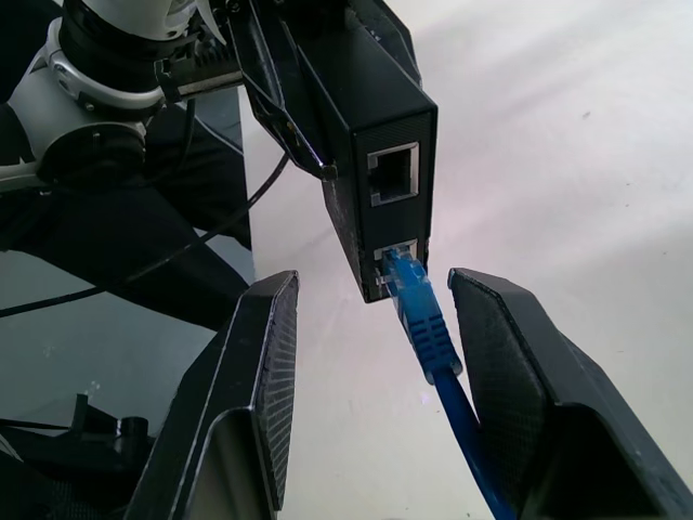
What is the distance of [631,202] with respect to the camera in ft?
0.685

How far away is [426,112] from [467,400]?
2.25 inches

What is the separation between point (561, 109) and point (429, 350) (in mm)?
226

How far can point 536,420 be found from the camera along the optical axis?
0.060m

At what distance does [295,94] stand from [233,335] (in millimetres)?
57

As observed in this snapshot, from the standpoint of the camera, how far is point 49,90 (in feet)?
0.752

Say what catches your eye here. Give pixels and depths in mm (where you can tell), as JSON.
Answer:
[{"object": "still-plugged blue Ethernet cable", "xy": [425, 320]}, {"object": "small black box", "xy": [373, 153], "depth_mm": 87}]

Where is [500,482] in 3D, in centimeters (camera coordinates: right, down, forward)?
(2.7, 3.7, 7.1)

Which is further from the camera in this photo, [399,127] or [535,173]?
[535,173]

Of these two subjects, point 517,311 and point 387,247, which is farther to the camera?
point 387,247

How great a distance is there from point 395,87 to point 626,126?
20.4cm

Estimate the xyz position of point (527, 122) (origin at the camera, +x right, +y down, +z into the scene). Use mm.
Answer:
(115, -84, 261)

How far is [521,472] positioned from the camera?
0.209 ft

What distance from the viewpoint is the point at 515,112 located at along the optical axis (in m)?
0.270

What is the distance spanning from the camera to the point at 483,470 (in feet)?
0.248

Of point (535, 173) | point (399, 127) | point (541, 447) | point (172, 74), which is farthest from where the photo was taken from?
point (535, 173)

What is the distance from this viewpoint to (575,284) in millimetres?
202

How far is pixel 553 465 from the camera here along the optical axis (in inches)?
2.40
